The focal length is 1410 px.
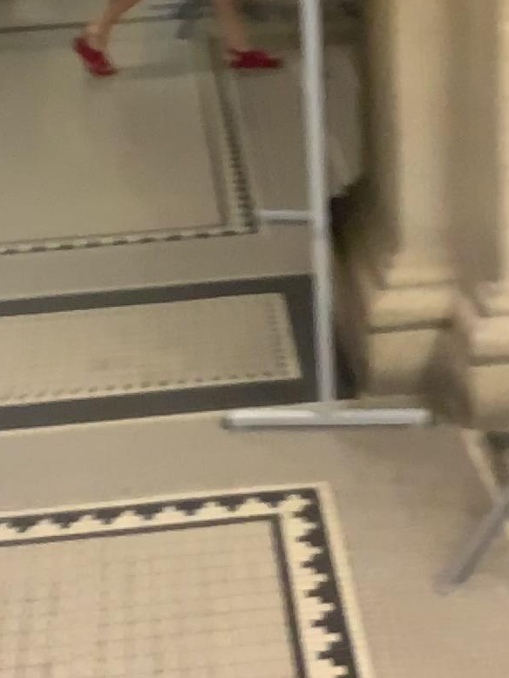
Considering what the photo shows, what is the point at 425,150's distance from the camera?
2995 millimetres

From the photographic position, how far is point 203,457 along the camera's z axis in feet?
9.69

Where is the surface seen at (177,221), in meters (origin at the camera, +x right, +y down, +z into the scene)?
(-0.23, -0.35, 4.17)

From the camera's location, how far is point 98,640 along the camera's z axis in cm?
243

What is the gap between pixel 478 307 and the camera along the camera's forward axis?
2.99 metres

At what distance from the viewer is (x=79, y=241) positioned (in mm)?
4090

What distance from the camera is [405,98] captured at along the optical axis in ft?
9.67

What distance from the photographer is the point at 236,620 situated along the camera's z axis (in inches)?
96.4

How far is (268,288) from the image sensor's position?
3.71 m

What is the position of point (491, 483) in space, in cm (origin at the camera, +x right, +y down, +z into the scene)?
(45, 27, 275)

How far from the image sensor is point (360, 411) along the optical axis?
10.2 feet
